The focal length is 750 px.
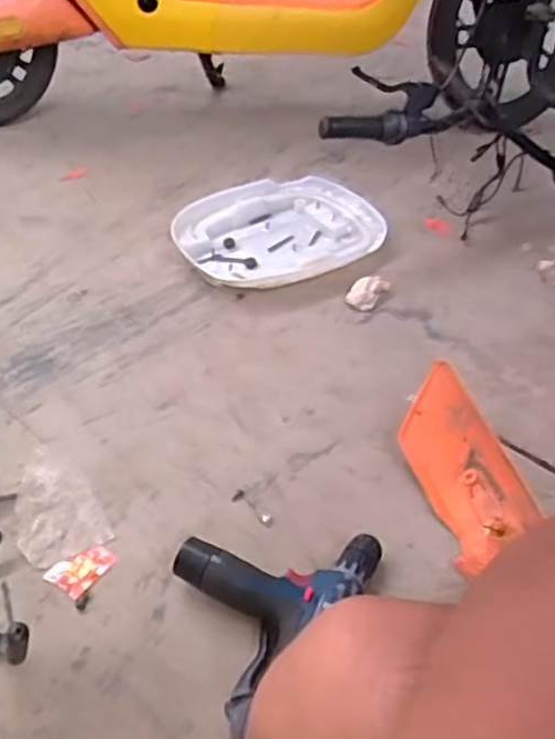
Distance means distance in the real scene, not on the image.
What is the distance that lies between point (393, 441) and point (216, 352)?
0.284 m

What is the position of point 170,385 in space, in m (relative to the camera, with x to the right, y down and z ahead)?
(-0.155, 0.022, 1.056)

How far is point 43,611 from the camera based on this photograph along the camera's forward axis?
0.801 m

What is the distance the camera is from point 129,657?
77.8 cm

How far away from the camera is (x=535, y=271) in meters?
1.302

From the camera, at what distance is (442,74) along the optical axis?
1.458m

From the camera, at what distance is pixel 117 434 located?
3.232 feet

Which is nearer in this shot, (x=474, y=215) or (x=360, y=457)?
(x=360, y=457)

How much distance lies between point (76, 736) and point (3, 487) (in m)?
0.322

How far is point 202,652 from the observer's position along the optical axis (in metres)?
0.788

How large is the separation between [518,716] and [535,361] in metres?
0.952

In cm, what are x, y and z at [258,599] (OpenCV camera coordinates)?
(-2.2, 23.5, 78.2)

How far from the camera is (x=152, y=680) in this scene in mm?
765

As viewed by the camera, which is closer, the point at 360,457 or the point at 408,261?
the point at 360,457

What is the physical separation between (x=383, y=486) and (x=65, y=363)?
19.11 inches

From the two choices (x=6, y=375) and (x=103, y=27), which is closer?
(x=6, y=375)

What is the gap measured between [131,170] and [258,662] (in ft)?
3.467

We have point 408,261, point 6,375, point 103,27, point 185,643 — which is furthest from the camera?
point 103,27

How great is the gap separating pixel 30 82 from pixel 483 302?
1.061m

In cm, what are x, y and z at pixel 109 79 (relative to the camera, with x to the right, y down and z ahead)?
(-43.9, -75.2, 189.6)

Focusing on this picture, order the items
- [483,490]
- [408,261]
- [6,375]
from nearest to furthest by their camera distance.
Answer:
[483,490] → [6,375] → [408,261]

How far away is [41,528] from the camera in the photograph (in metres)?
0.864

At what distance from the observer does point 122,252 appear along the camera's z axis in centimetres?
125.6
